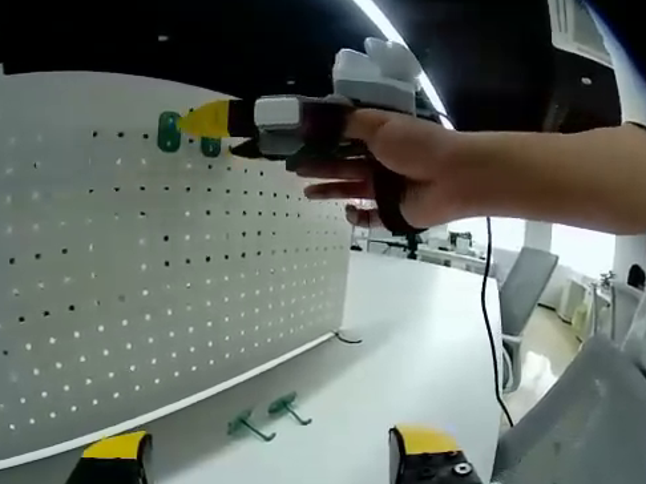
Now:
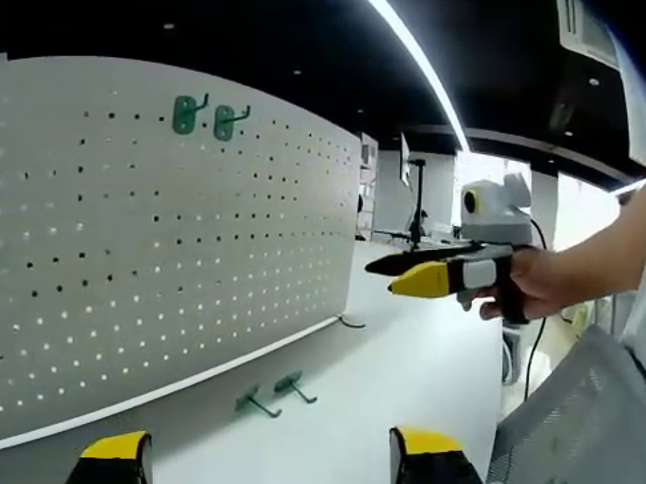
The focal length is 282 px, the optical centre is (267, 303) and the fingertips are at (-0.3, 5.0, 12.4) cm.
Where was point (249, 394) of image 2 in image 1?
[242, 417]
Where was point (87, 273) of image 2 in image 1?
[90, 294]
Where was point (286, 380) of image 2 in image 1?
[280, 402]
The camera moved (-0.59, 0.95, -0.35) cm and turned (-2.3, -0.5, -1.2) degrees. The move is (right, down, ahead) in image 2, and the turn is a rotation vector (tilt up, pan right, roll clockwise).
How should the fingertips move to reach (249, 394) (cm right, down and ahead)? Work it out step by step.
Same point in image 1: (242, 417)
Lens distortion: small
With the camera's turn undone = (242, 417) rotated by (2.3, 0.5, 1.2) degrees = (243, 403)
Parallax in y = 403 - 394 = 9 px, too small to triangulate
Depth by eye: about 31.5 cm
Right of the camera: about -2.2 cm
Down from the camera: about 10.5 cm
From the fingertips = (right, down, depth) - fingertips = (-2.2, 10.5, 31.5) - (-0.3, 5.0, 12.4) = (-1.9, 5.5, 19.1) cm
Between the fingers? no
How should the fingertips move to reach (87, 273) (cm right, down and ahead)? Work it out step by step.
Same point in image 1: (90, 294)
Lens distortion: too large to triangulate
Depth by eye: about 21.9 cm
Right of the camera: about -16.6 cm
Down from the camera: about -2.8 cm
From the fingertips = (right, down, depth) - fingertips = (-16.6, -2.8, 21.9) - (-0.3, 5.0, 12.4) = (-16.3, -7.8, 9.5) cm
Between the fingers? no
